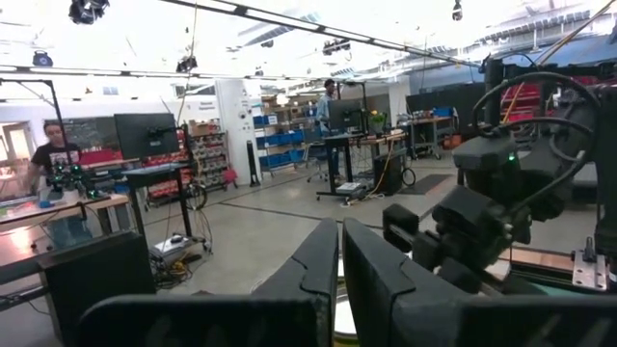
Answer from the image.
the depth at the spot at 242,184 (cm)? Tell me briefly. Along the camera's viewing axis, the spot at 242,184 is 608.5 centimeters out.
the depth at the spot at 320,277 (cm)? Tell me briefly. Along the camera's viewing axis, the spot at 320,277 is 6.5 centimeters out.
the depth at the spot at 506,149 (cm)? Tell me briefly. Along the camera's viewing axis, the spot at 506,149 is 33.6 centimeters out.
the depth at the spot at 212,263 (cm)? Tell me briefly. Along the camera's viewing axis, the spot at 212,263 is 300.2 centimeters out.
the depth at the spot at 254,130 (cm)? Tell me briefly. Along the camera's viewing axis, the spot at 254,130 is 589.2 centimeters out.
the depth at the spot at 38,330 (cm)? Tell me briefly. Along the camera's viewing axis, the spot at 38,330 is 217.2 centimeters out.
